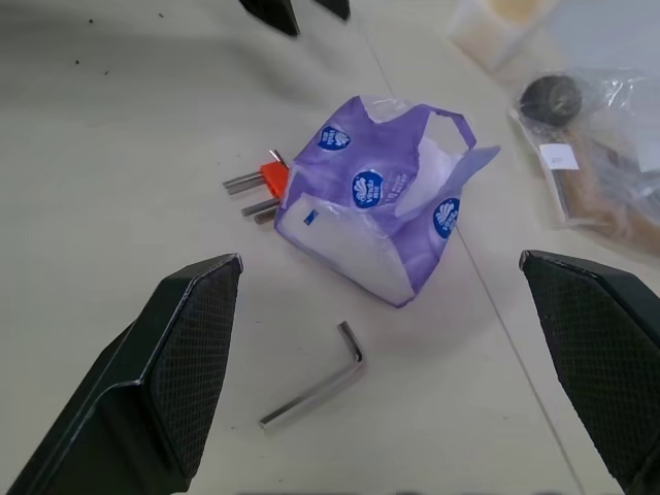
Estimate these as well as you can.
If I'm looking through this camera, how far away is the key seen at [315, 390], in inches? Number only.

8.0

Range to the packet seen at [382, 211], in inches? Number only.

8.6

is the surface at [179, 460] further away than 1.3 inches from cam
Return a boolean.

True

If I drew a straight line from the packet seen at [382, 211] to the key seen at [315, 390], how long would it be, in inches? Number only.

3.9

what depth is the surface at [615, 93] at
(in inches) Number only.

16.1

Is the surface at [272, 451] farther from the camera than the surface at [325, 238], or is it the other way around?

surface at [325, 238]

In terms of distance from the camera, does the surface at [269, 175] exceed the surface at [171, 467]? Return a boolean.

True

